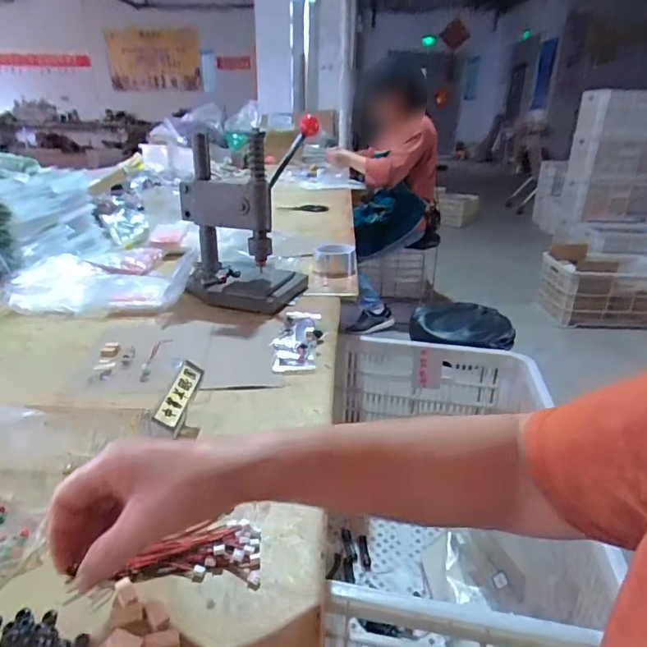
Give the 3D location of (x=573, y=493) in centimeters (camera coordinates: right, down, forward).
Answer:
(16.6, 11.3, 32.5)

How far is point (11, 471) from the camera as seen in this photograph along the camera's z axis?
474 millimetres

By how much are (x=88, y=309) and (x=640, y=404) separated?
0.818 metres

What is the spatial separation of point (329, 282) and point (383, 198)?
170.5 cm

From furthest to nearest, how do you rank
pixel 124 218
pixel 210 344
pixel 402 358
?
pixel 124 218 → pixel 402 358 → pixel 210 344

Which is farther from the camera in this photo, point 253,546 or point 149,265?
point 149,265

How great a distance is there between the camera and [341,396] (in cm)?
104.3

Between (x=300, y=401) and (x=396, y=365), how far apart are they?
1.561 ft

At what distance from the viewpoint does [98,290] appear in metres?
0.917

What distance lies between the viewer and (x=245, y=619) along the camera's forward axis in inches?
13.46

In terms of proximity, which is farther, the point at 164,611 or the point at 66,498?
the point at 164,611

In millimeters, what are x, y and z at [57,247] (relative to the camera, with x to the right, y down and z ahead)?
(-585, -167, 1077)

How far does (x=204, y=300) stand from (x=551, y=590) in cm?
69.9

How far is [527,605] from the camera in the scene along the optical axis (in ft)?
2.188

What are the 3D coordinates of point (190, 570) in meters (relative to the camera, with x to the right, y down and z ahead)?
(-0.103, 0.190, 0.377)

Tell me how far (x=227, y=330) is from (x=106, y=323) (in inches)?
8.00

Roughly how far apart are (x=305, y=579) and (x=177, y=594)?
9.4 centimetres

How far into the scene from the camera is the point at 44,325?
31.39 inches

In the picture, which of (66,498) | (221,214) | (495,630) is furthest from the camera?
(221,214)

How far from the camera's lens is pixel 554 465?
0.328 meters

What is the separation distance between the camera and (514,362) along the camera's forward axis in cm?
98.4

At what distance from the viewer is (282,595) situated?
0.362 meters

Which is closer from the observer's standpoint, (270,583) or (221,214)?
(270,583)
